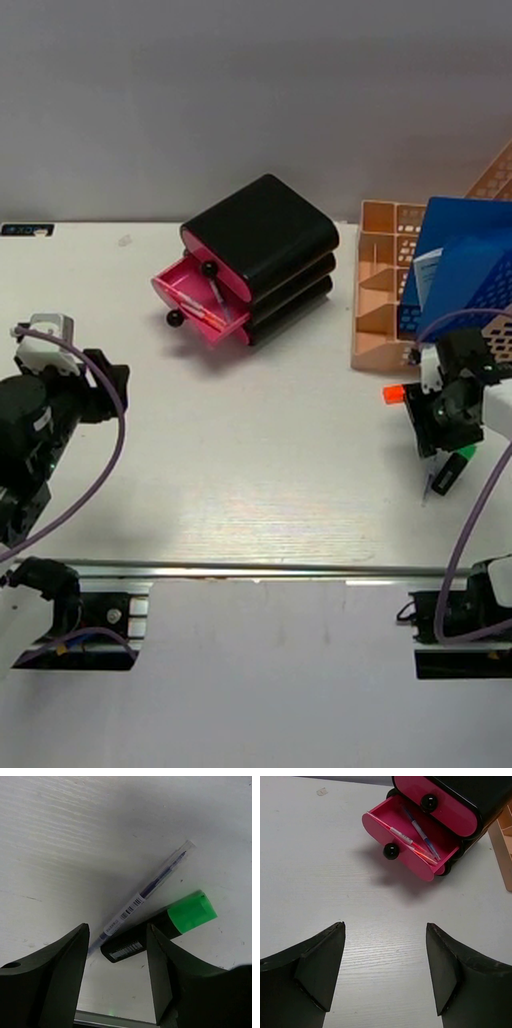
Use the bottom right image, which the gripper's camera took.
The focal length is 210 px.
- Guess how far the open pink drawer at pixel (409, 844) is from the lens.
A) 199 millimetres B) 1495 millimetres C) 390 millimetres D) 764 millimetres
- C
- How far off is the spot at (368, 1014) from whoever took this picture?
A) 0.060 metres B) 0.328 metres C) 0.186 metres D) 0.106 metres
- B
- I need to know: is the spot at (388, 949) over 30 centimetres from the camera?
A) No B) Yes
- B
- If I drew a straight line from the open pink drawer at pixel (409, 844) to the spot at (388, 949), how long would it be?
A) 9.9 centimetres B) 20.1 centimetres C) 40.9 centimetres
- B
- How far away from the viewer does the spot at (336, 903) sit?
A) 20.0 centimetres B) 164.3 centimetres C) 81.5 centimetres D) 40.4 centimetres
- D
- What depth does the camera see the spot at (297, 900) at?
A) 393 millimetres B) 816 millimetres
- A
